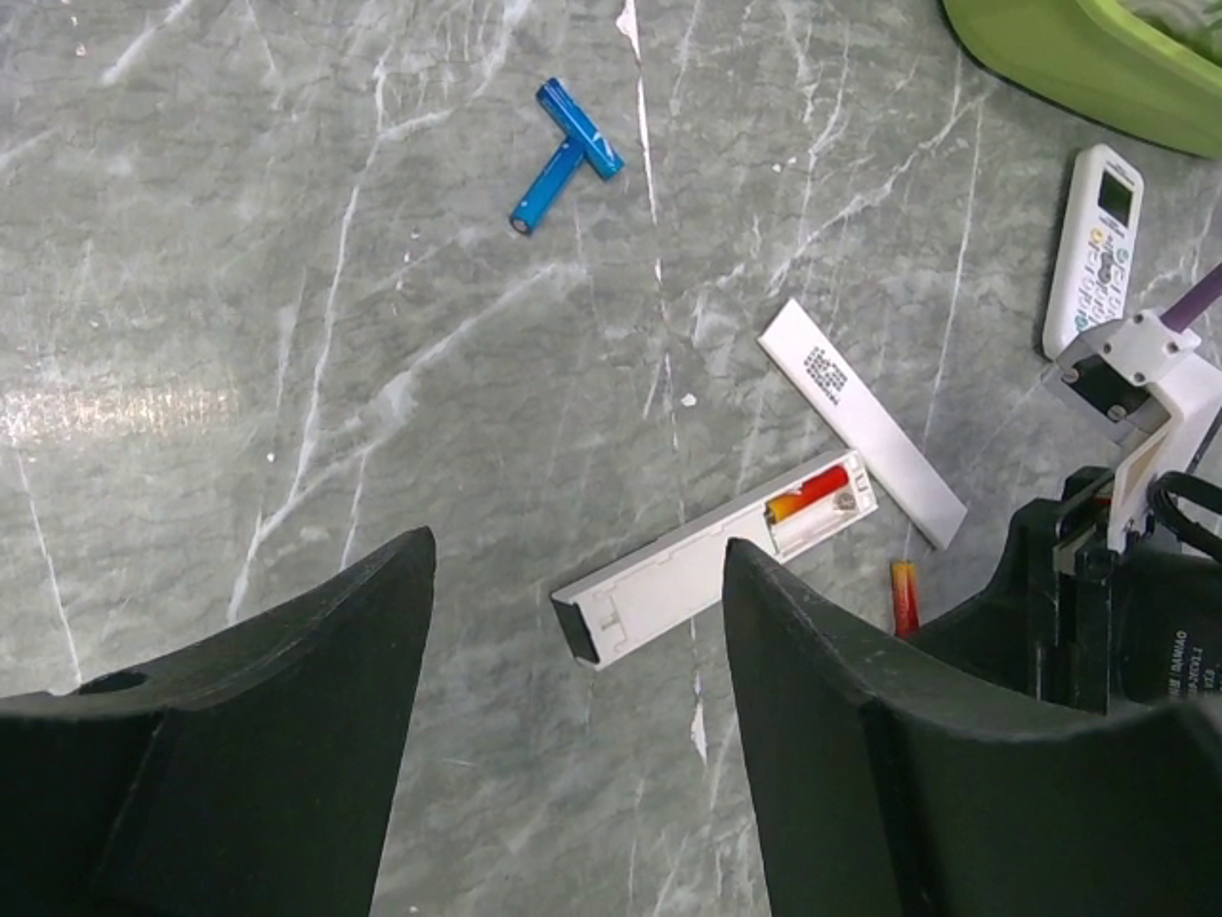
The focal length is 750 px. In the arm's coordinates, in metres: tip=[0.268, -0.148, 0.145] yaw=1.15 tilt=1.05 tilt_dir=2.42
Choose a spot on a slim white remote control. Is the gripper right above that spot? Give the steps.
Slim white remote control: at (1104, 190)
Going straight down, the gripper lands at: (425, 544)
Gap right in the picture ≈ 0.368 m
Gap up in the picture ≈ 0.202 m
Picture right, in the arm's axes = (cos(yaw), sin(yaw)) = (cos(1.15), sin(1.15)) = (0.408, 0.913)
Picture up, in the arm's axes = (-sin(yaw), cos(yaw)) = (-0.913, 0.408)
Move = gap right · picture right + gap up · picture up = 0.368 · (0.408, 0.913) + 0.202 · (-0.913, 0.408) = (-0.034, 0.418) m
Goal = tip + move = (0.268, -0.148) + (-0.034, 0.418) = (0.234, 0.270) m
Length of the move = √((-0.034)² + 0.418²) = 0.419 m
Lined up (within 0.02 m)? 0.419 ≥ 0.02, so no
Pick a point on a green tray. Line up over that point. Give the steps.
Green tray: at (1083, 56)
Going straight down, the gripper lands at: (425, 544)
Gap right in the picture ≈ 0.304 m
Gap up in the picture ≈ 0.244 m
Picture right, in the arm's axes = (cos(yaw), sin(yaw)) = (cos(1.15), sin(1.15)) = (0.408, 0.913)
Picture up, in the arm's axes = (-sin(yaw), cos(yaw)) = (-0.913, 0.408)
Move = gap right · picture right + gap up · picture up = 0.304 · (0.408, 0.913) + 0.244 · (-0.913, 0.408) = (-0.099, 0.377) m
Goal = tip + move = (0.268, -0.148) + (-0.099, 0.377) = (0.169, 0.229) m
Length of the move = √((-0.099)² + 0.377²) = 0.390 m
Lined up already (within 0.02 m)? 0.390 ≥ 0.02, so no
